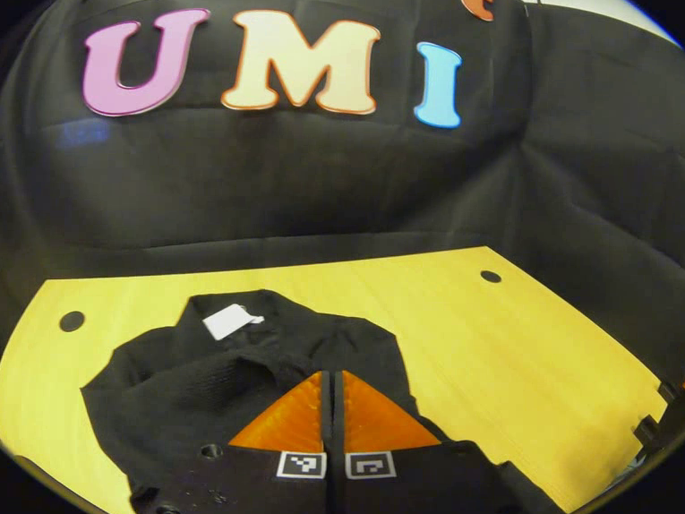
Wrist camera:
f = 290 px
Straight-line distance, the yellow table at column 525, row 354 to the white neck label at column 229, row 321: 0.421 m.
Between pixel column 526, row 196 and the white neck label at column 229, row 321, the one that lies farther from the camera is pixel column 526, row 196.
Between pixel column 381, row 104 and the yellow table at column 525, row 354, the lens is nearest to the yellow table at column 525, row 354.
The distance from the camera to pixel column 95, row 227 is 0.463 m.
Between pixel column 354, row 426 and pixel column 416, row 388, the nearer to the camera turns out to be pixel column 354, row 426.
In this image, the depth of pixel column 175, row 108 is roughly 0.413 m.
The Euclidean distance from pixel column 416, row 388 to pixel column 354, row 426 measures 0.231 m.
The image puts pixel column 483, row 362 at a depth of 0.321 m.
